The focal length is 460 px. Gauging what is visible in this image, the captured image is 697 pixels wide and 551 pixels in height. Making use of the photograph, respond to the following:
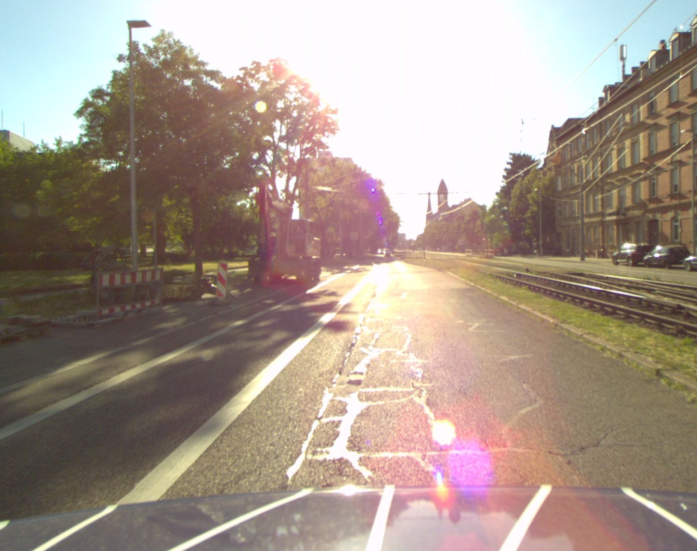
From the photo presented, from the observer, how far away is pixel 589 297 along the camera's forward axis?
13146 millimetres

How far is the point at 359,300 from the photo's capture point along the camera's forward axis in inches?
609

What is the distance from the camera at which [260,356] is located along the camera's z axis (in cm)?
795

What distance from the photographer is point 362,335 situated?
919 centimetres

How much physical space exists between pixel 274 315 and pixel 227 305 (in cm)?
201

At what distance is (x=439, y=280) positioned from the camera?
2138cm

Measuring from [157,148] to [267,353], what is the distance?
11281mm

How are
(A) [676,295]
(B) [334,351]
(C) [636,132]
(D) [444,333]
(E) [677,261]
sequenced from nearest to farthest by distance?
(B) [334,351]
(D) [444,333]
(A) [676,295]
(E) [677,261]
(C) [636,132]

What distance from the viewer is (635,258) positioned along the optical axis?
3264 centimetres

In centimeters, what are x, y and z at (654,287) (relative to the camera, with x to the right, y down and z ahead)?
(1037, 41, 1485)

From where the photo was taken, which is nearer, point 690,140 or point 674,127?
point 690,140

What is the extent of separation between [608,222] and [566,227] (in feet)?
41.3

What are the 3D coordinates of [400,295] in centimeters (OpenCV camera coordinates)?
(185, 69, 1607)

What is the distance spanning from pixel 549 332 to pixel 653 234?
126ft

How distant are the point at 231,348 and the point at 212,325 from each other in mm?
2827

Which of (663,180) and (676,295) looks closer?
(676,295)

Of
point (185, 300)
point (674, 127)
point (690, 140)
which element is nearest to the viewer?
point (185, 300)

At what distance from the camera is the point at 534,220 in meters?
68.1

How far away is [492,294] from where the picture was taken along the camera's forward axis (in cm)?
1400

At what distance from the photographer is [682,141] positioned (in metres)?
33.2

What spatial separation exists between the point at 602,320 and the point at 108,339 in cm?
975

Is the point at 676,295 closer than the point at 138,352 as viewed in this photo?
No

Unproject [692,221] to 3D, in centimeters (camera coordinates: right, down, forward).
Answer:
(2592, -406, 3252)
